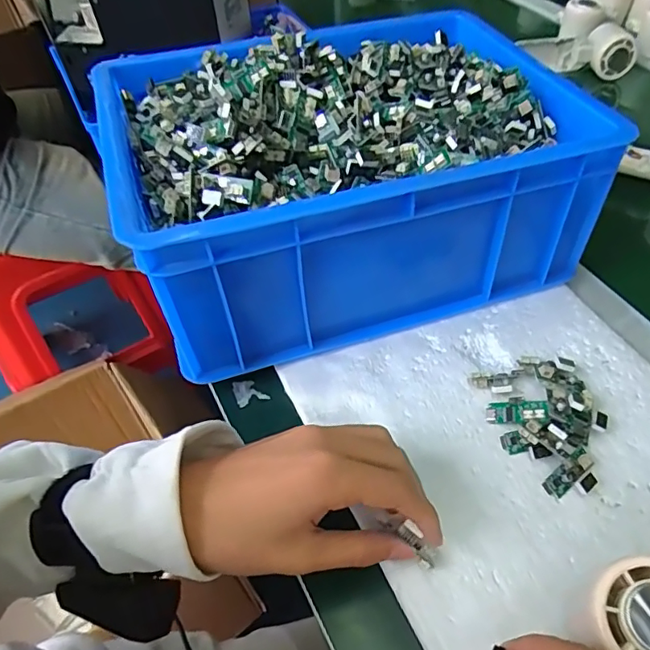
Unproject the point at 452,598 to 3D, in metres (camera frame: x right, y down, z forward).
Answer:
(0.070, 0.151, 0.268)

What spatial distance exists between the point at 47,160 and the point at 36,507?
77.7cm

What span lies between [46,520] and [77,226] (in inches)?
27.07

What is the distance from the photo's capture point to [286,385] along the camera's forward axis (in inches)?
15.06

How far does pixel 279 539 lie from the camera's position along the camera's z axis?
0.243 m

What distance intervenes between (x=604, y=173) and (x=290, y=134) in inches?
8.67

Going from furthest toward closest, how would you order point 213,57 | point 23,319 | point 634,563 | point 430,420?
point 23,319
point 213,57
point 430,420
point 634,563

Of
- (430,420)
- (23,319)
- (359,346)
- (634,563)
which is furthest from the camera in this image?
(23,319)

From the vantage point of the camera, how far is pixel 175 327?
0.345m

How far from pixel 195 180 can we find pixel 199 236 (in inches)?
2.28

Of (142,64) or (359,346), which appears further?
(142,64)

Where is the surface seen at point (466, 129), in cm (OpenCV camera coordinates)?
(9.1, -12.3, 34.1)

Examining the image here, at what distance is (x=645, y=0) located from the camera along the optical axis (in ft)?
2.562

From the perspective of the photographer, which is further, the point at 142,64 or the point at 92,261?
the point at 92,261

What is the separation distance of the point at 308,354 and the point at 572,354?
0.649ft

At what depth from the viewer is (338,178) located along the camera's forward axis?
1.108 feet

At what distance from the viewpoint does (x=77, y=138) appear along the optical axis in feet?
3.841

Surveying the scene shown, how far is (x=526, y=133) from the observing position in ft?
1.257

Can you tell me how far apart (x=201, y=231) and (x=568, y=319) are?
0.283m

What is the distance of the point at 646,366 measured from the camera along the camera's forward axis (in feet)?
1.208

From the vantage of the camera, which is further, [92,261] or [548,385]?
[92,261]

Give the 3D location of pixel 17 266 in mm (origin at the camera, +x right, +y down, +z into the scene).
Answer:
(-507, -90, 933)

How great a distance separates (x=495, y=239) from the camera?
37.8 centimetres
